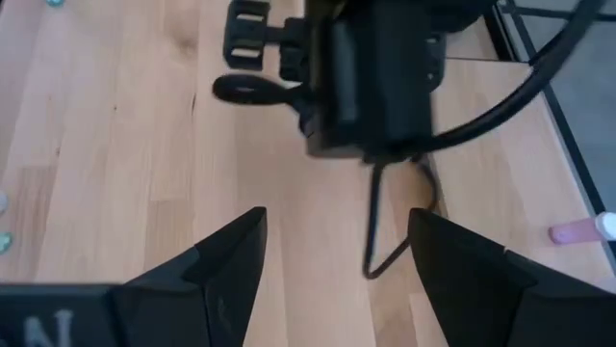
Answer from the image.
**Estimate depth: the bottle near 591,229. [inches]**
12.5in

**Given the wrist camera frame, should the end effector be moved up or down to point directly at the bottle near 591,229?**
Down

**If the hand keeps moving straight where it points, how far until the fingertips are level with the white cap near 606,218 (inches)?**
6.9in

